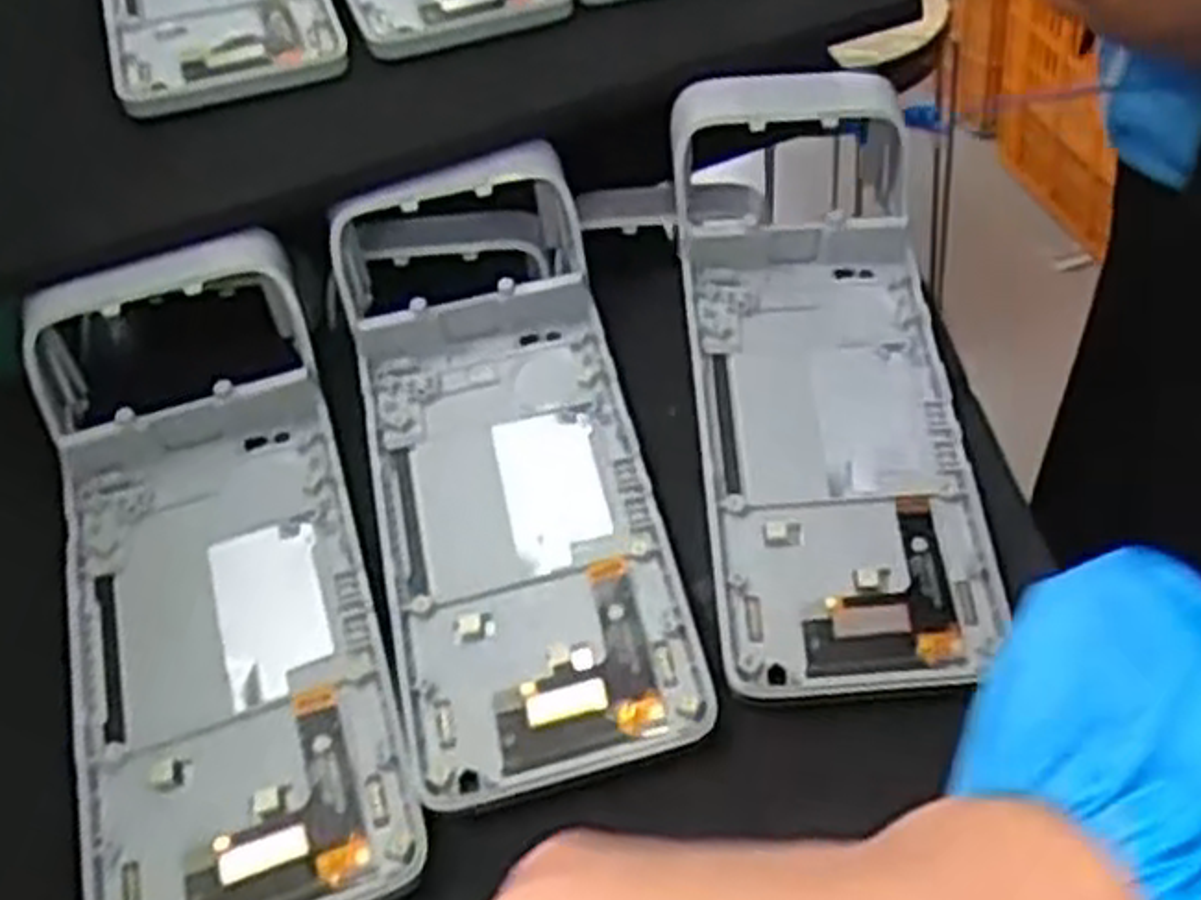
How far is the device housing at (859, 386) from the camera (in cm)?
39.7
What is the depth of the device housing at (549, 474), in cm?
38.6
